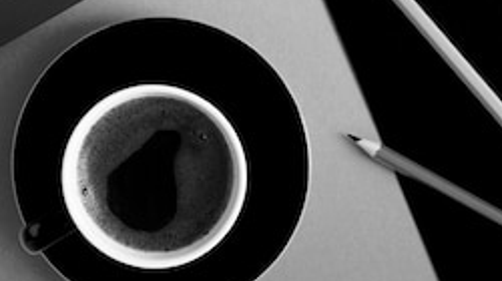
<question>Does the black saucer have a width larger than 0.31 m? True or false?</question>
<answer>False.</answer>
<question>Estimate the camera's range to the black saucer.</question>
<answer>Depth: 0.800 m.</answer>
<question>gripper aperture needed for the white coffee cup?</question>
<answer>Close to 0.083 m.</answer>
